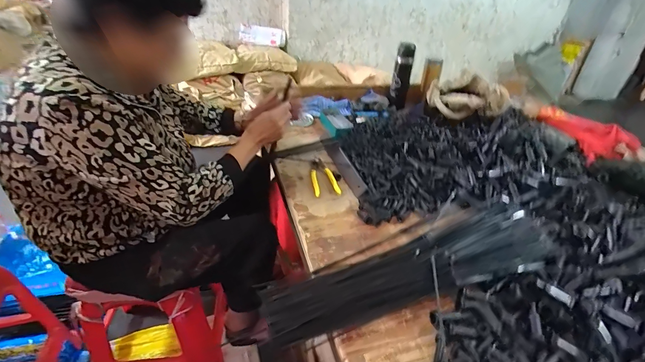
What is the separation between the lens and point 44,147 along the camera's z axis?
0.59 meters

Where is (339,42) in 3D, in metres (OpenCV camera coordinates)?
(0.118, -0.960, 2.328)

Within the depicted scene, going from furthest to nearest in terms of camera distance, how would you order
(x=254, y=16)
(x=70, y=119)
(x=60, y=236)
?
(x=254, y=16) > (x=60, y=236) > (x=70, y=119)

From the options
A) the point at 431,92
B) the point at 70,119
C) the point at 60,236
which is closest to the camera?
the point at 70,119

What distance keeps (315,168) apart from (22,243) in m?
1.35

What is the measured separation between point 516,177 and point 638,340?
399 millimetres

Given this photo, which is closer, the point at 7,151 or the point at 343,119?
the point at 7,151

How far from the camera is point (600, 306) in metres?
0.52

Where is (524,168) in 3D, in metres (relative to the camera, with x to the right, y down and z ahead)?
(0.491, -0.030, 0.818)

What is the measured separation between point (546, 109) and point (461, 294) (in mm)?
923

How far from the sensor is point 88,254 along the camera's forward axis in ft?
2.42

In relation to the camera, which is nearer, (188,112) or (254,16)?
(188,112)

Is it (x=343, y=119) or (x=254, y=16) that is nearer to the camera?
(x=343, y=119)

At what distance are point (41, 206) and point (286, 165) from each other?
52.2cm

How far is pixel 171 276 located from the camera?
0.79 meters

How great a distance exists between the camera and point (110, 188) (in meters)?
0.63

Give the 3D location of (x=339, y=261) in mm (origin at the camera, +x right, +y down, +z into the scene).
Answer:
(30, 147, 619)

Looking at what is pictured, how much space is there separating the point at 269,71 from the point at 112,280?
1.73 m

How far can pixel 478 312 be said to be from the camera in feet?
1.70

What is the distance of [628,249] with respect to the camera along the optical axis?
584 mm

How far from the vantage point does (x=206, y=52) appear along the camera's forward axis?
202.5 cm

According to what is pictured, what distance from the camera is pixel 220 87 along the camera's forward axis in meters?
2.15

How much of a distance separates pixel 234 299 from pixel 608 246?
0.86m
